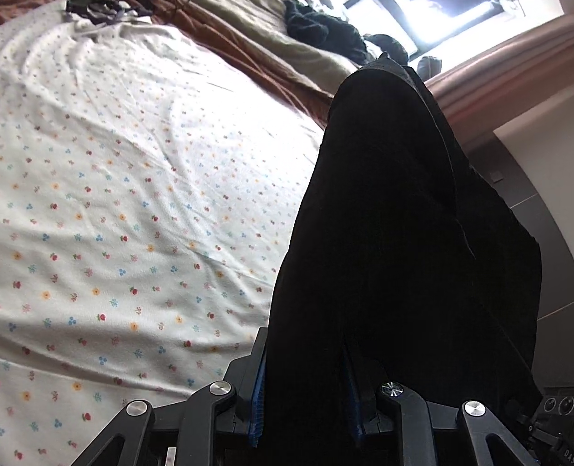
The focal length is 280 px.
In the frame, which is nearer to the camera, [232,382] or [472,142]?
[232,382]

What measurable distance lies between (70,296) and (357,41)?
134.8 centimetres

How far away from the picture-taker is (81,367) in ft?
0.486

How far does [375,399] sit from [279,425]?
0.038 meters

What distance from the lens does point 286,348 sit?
0.308 ft

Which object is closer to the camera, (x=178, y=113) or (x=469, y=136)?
(x=178, y=113)

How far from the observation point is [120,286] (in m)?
0.208

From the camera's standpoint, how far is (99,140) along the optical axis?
258mm

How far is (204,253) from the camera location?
0.958 feet

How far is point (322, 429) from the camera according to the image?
83 millimetres

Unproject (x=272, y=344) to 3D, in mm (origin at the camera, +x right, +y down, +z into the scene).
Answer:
(-6, 40, 96)

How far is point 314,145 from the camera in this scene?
652mm

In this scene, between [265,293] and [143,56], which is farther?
[143,56]

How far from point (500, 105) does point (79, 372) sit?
2.122 m

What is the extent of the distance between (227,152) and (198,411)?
40.0 cm

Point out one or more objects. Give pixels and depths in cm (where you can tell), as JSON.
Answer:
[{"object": "flowered bed sheet", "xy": [96, 220], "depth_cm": 21.8}, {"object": "window", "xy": [434, 23]}, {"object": "folded black garment", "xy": [393, 228]}]

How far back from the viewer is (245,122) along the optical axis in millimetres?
499

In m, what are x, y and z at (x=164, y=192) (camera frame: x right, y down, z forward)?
(-0.138, -0.047, 0.292)
